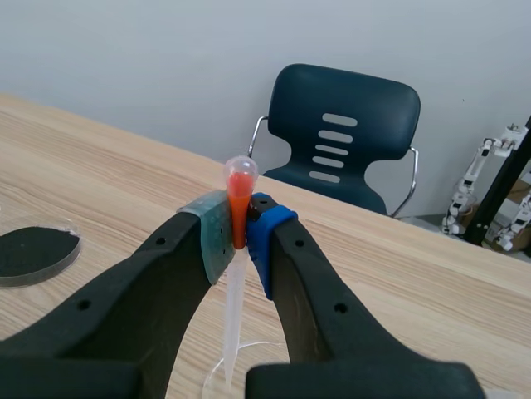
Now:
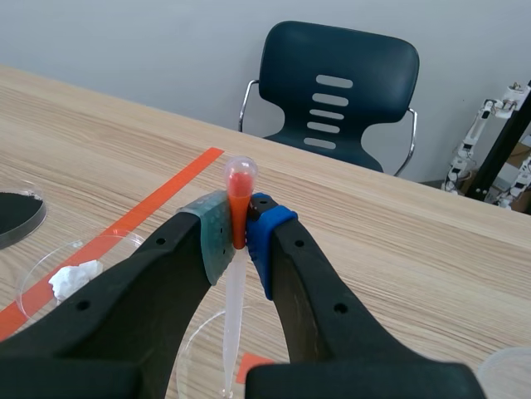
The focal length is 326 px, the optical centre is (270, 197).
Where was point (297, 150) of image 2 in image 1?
[306, 192]
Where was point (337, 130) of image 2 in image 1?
[341, 164]
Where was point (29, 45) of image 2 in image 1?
[56, 79]
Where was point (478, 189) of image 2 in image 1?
[479, 225]
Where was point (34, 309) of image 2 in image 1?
hidden
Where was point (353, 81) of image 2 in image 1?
[357, 120]
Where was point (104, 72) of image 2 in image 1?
[123, 105]
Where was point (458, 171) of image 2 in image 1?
[459, 206]
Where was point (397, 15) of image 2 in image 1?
[400, 59]
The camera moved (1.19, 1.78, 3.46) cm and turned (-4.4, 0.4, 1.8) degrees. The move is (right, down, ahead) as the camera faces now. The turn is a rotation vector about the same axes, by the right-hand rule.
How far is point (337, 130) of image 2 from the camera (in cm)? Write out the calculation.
Same point in image 1: (341, 164)
Lens distortion: small
Without the rotation = (341, 164) rotated by (4.4, -0.4, -1.8) degrees = (338, 136)
Parallax in y = 136 - 130 = 6 px, too small to triangulate
Estimated depth ≈ 105.7 cm
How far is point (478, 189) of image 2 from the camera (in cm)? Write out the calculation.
Same point in image 1: (479, 225)
Lens distortion: small
Without the rotation = (479, 225) rotated by (4.4, -0.4, -1.8) degrees = (476, 193)
Parallax in y = 193 - 189 = 4 px, too small to triangulate
Estimated depth ≈ 154.1 cm
